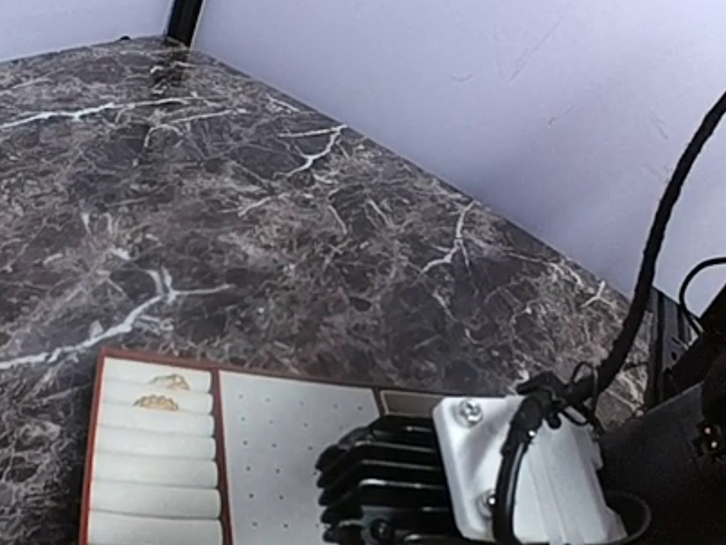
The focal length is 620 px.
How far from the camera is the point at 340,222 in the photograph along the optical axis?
1.720ft

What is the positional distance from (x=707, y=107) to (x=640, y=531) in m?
0.583

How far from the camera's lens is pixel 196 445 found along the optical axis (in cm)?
26.6

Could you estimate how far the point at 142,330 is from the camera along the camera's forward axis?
338mm

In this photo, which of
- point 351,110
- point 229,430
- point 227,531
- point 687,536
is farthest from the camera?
point 351,110

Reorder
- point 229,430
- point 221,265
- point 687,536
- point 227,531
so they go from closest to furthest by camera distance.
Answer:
point 687,536, point 227,531, point 229,430, point 221,265

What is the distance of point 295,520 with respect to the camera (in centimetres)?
25.3

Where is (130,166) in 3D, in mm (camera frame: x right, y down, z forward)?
(-187, -88, 472)

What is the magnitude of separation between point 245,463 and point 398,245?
295 mm

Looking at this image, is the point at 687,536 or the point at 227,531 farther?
the point at 227,531

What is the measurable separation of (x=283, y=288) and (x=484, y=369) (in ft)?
0.507

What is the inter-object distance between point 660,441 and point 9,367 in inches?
11.58

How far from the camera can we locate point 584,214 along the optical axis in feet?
2.306

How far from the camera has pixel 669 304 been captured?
669mm

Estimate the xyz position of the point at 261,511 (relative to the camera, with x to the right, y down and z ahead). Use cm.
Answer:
(-4.3, 10.3, 25.0)

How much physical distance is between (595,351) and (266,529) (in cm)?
37.2

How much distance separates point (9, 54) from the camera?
59.0 centimetres

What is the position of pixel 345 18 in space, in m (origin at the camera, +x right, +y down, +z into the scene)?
(-0.017, -0.322, 0.742)

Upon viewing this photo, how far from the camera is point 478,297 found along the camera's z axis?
51.2 centimetres

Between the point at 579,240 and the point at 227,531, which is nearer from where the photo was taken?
the point at 227,531

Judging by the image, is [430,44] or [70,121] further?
[430,44]

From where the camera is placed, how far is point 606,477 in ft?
0.599

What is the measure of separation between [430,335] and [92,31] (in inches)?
22.74
